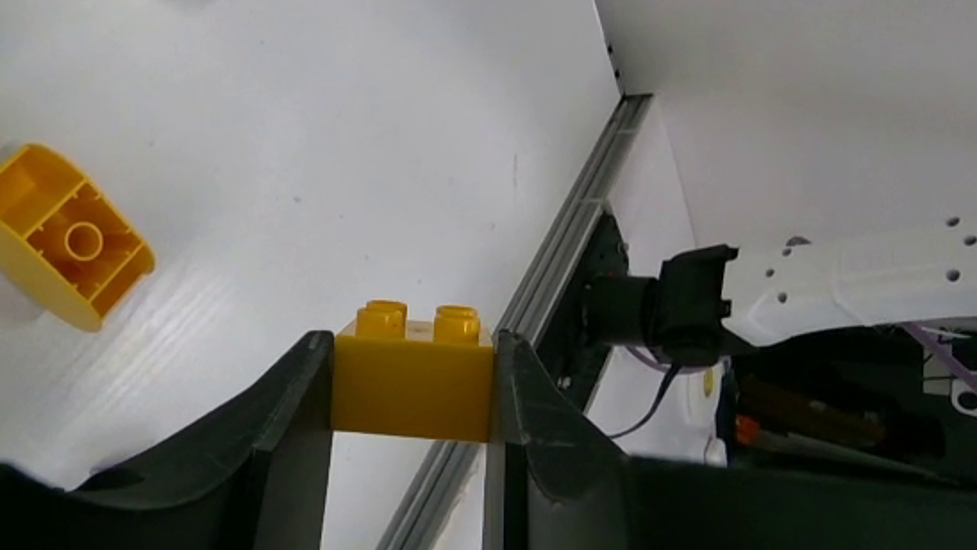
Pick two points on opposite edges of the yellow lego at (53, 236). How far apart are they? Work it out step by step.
Physical size ~ 4.5 cm
Edges: (13, 281), (96, 189)
Size in pixels = sqrt((96 - 13)**2 + (281 - 189)**2) = 124 px
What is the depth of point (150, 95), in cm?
29.9
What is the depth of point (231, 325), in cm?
33.4
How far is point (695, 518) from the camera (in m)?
0.033
